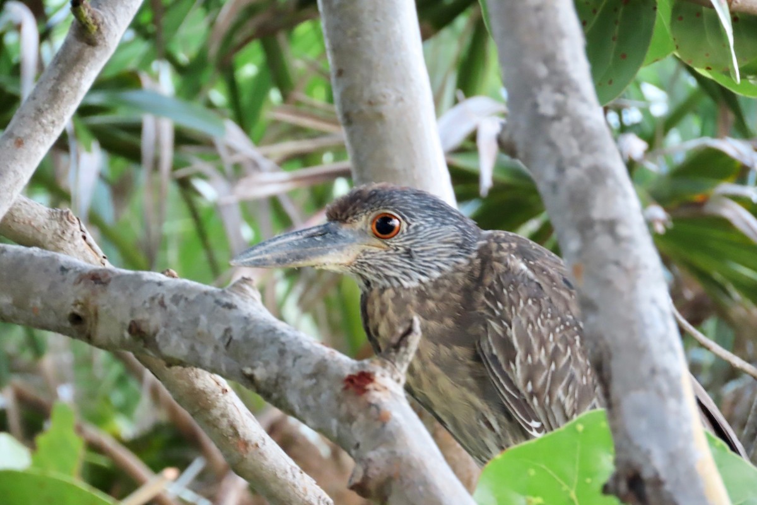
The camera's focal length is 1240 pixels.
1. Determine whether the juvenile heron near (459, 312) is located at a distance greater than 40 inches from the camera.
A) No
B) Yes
A
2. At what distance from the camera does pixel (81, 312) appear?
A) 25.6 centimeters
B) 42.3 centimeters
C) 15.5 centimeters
B
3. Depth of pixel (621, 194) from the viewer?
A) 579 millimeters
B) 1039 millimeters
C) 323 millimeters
C
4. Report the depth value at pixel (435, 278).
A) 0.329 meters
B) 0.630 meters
B
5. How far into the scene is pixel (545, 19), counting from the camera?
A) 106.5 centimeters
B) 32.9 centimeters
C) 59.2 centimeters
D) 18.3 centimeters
B
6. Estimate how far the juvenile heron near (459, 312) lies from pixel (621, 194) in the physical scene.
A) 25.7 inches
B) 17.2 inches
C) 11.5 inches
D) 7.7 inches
C
